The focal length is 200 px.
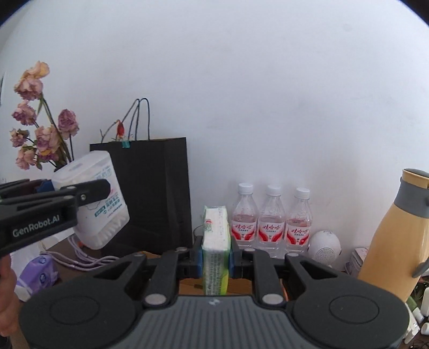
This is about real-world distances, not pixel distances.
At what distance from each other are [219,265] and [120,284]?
0.069 meters

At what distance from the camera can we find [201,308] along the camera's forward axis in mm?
53

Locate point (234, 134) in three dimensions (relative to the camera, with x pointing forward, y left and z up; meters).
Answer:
(0.440, -0.043, 0.135)

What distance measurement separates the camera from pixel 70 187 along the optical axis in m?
0.124

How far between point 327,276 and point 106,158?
7.70 inches

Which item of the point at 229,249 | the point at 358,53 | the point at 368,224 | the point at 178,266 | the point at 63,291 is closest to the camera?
the point at 63,291

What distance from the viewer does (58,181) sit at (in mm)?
135

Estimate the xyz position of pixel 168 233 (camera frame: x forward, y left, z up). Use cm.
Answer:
(41.9, 10.2, -8.7)

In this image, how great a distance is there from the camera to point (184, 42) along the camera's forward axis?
0.398 meters

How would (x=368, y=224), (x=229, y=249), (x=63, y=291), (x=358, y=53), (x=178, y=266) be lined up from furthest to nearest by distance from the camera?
(x=368, y=224) → (x=358, y=53) → (x=229, y=249) → (x=178, y=266) → (x=63, y=291)

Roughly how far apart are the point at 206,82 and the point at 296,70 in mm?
212

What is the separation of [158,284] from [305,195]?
0.397m

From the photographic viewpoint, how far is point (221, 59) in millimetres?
393

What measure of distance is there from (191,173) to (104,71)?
1.468 feet

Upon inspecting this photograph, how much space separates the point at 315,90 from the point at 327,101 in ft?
0.119

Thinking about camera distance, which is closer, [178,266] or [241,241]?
[178,266]

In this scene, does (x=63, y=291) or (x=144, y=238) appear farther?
(x=144, y=238)

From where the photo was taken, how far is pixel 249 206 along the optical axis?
436 millimetres

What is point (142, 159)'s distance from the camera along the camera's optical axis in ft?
1.307

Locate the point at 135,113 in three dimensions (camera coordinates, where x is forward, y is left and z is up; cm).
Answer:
(48.5, 21.7, 22.0)

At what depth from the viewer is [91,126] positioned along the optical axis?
541 millimetres

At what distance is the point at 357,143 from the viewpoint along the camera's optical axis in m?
0.365

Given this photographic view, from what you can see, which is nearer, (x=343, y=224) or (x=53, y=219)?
(x=53, y=219)
